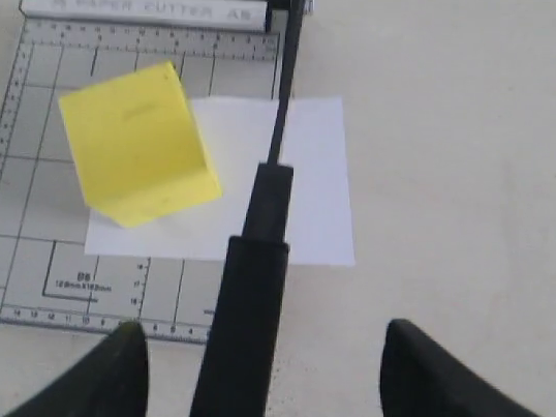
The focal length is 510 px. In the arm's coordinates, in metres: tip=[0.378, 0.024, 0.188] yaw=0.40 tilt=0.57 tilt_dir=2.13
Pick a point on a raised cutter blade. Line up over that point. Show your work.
Raised cutter blade: at (249, 285)
Spot straight below the gripper: (291, 340)
Offset right in the image ≈ -0.007 m
Offset up in the image ≈ 0.018 m
Image right, in the arm's axes = (cos(yaw), sin(yaw)) = (cos(0.40), sin(0.40)) = (0.921, 0.389)
Image up, in the arm's axes = (-sin(yaw), cos(yaw)) = (-0.389, 0.921)
Move = offset right * image right + offset up * image up = -0.007 * (0.921, 0.389) + 0.018 * (-0.389, 0.921) = (-0.013, 0.014) m
New position = tip + move = (0.378, 0.024) + (-0.013, 0.014) = (0.365, 0.038) m
Distance to move = sqrt((-0.013)^2 + 0.014^2) = 0.019 m
Lined up to begin with (within 0.02 m)? 0.019 < 0.02, so yes
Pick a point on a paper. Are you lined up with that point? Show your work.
Paper: at (315, 191)
Spot straight below the gripper: (291, 340)
Offset right in the image ≈ 0.015 m
Offset up in the image ≈ 0.096 m
Image right, in the arm's axes = (cos(yaw), sin(yaw)) = (cos(0.40), sin(0.40)) = (0.921, 0.389)
Image up, in the arm's axes = (-sin(yaw), cos(yaw)) = (-0.389, 0.921)
Move = offset right * image right + offset up * image up = 0.015 * (0.921, 0.389) + 0.096 * (-0.389, 0.921) = (-0.024, 0.094) m
New position = tip + move = (0.378, 0.024) + (-0.024, 0.094) = (0.354, 0.118) m
Distance to move = sqrt((-0.024)^2 + 0.094^2) = 0.097 m
Lined up (within 0.02 m)? 0.097 >= 0.02, so no
